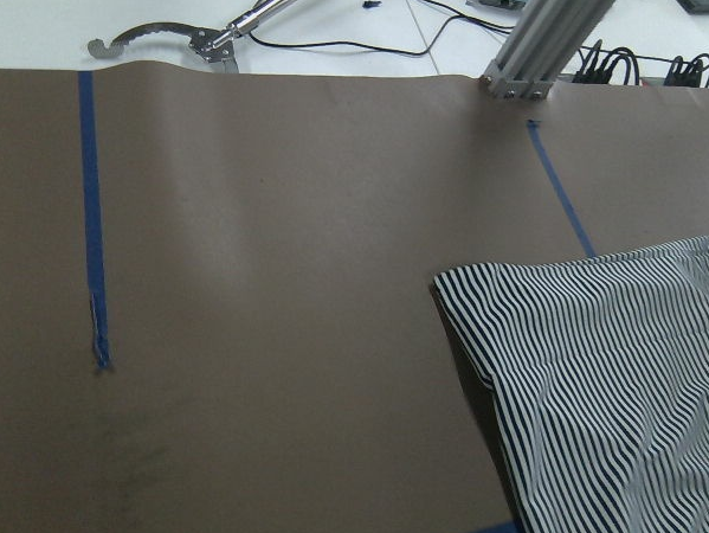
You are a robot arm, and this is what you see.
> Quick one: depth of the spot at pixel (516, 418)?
368 mm
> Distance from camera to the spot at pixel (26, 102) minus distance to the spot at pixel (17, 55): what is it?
-151 mm
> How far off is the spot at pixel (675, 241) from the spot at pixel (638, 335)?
133 mm
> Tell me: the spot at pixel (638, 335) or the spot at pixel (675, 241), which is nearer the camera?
the spot at pixel (638, 335)
